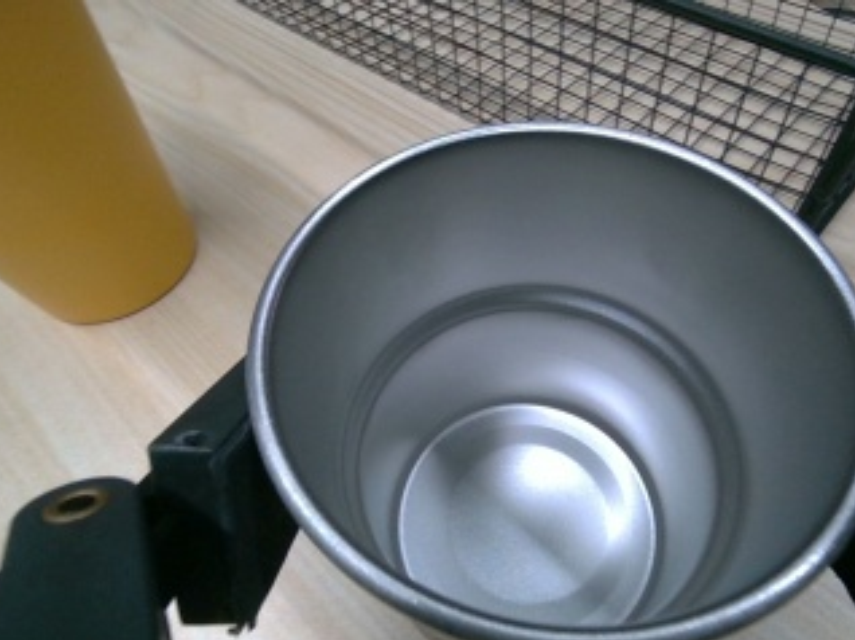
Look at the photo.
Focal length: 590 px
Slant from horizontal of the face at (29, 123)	83 deg
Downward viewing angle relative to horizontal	53 deg
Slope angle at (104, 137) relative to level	85 deg
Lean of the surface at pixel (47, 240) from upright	6 deg
